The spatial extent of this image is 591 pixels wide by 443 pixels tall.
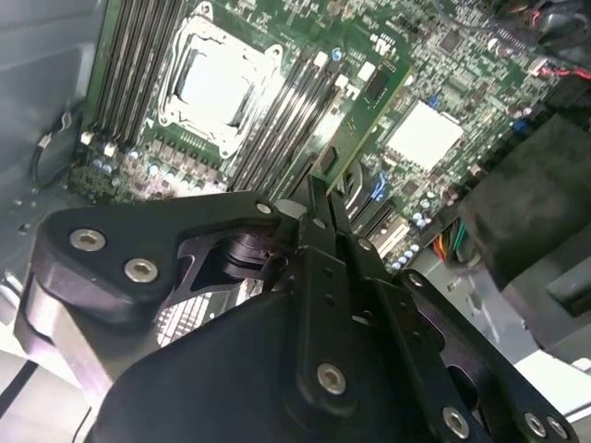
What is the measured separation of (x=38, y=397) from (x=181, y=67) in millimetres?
1870

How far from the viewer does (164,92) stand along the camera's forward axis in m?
0.284

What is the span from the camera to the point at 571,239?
0.200 metres

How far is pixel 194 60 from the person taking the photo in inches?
10.51

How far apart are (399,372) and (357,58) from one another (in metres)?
0.241

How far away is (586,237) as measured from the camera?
195 millimetres

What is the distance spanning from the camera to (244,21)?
0.256m

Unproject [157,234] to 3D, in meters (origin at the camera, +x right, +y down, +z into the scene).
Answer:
(-0.031, 0.003, 0.082)

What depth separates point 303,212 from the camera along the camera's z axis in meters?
0.134

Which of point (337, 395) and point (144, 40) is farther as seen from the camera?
point (144, 40)

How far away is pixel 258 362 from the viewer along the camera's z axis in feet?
0.224

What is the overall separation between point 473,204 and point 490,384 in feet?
0.710

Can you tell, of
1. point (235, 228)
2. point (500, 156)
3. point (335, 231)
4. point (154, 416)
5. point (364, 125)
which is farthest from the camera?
point (500, 156)

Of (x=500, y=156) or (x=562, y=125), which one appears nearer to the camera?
(x=562, y=125)

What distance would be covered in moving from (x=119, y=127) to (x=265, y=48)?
0.140 meters

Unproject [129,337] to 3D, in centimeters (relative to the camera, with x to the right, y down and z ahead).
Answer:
(-3.1, 2.2, 6.9)

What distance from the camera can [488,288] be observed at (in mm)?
265

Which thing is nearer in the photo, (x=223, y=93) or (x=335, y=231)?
(x=335, y=231)

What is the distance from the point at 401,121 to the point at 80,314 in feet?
0.864

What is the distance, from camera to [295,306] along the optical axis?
0.267 ft

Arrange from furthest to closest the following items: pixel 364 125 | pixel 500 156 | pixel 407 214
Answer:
pixel 407 214 > pixel 500 156 > pixel 364 125

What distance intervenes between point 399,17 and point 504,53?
3.11 inches

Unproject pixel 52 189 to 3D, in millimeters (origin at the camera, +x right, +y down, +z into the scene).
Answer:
(-203, -25, 304)
